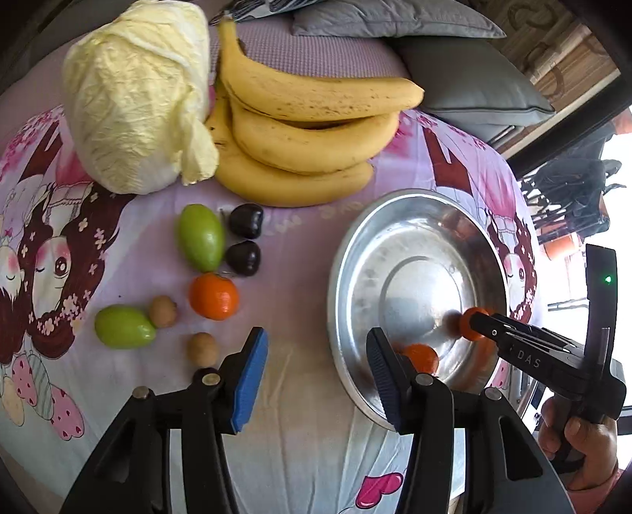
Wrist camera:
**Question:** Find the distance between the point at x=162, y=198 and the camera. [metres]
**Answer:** Roughly 0.168 metres from the viewpoint.

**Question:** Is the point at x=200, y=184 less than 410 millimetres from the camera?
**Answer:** yes

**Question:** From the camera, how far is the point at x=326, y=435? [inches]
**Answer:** 6.0 inches.

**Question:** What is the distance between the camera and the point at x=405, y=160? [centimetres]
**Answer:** 25.6 centimetres from the camera.

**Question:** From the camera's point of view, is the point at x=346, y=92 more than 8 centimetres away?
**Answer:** yes

